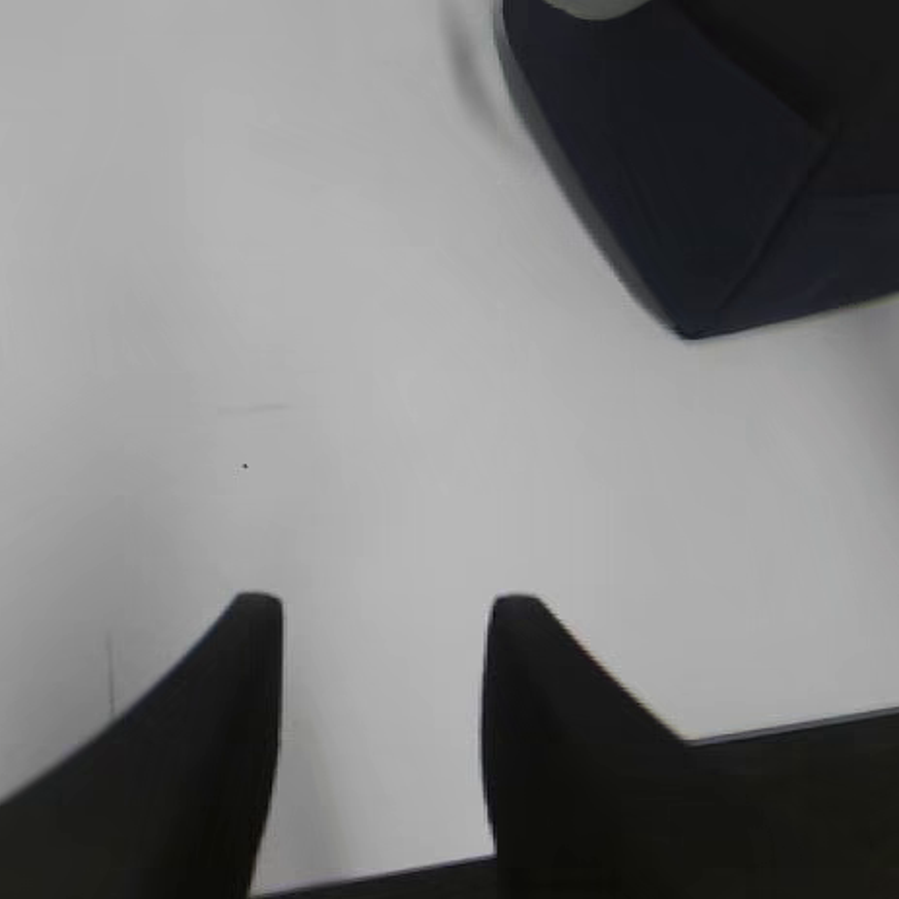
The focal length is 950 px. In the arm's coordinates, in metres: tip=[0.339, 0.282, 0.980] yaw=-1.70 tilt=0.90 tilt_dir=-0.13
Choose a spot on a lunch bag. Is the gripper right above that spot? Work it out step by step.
Lunch bag: at (744, 173)
Where the gripper would land: (379, 878)
Error right in the image ≈ 0.133 m
Error up in the image ≈ 0.232 m
Image right, in the arm's axes = (cos(yaw), sin(yaw)) = (cos(-1.70), sin(-1.70)) = (-0.129, -0.992)
Image up, in the arm's axes = (-sin(yaw), cos(yaw)) = (0.992, -0.129)
Move = error right × image right + error up × image up = 0.133 × (-0.129, -0.992) + 0.232 × (0.992, -0.129) = (0.213, -0.162) m
New position = tip + move = (0.339, 0.282) + (0.213, -0.162) = (0.552, 0.120) m
Distance to move = √(0.213² + (-0.162)²) = 0.268 m
Lined up (within 0.02 m)? 0.268 ≥ 0.02, so no
